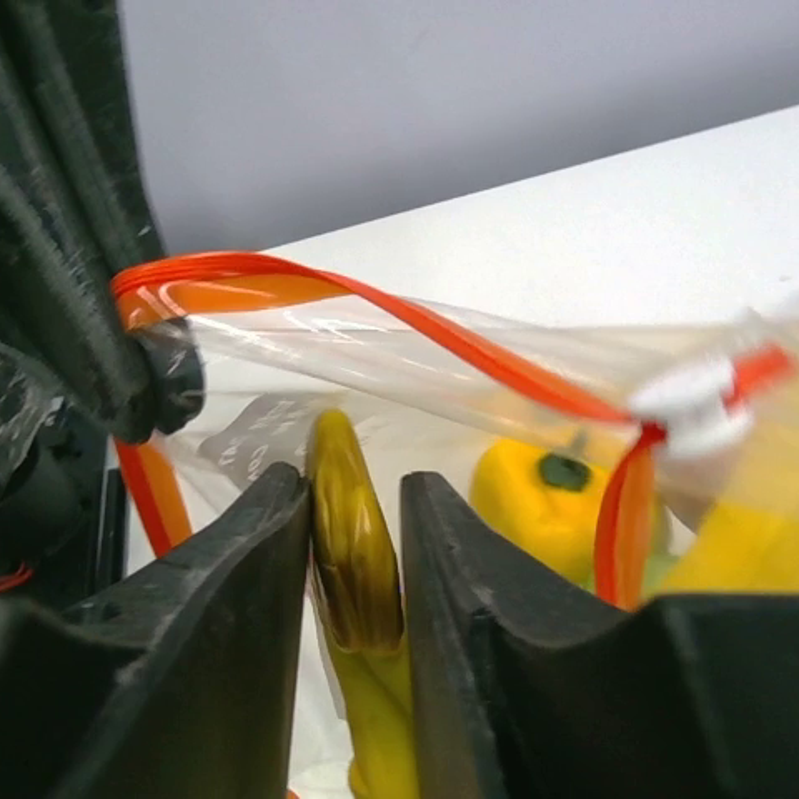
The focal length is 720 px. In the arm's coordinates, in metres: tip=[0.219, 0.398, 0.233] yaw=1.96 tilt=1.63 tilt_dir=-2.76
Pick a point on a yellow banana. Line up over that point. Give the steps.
Yellow banana: pixel (355, 558)
Spot straight below the gripper: (357, 484)
Gap right in the image ≈ 0.002 m
Gap up in the image ≈ -0.024 m
Image right, in the arm's axes = (cos(yaw), sin(yaw)) = (cos(1.96), sin(1.96)) = (-0.379, 0.925)
Image up, in the arm's axes = (-sin(yaw), cos(yaw)) = (-0.925, -0.379)
Move = gap right * image right + gap up * image up = 0.002 * (-0.379, 0.925) + (-0.024) * (-0.925, -0.379) = (0.021, 0.011) m
Target = tip + move = (0.219, 0.398) + (0.021, 0.011) = (0.240, 0.409) m
Length of the move = sqrt(0.021^2 + 0.011^2) = 0.024 m
Lined up before the move (within 0.02 m)? 0.024 >= 0.02, so no
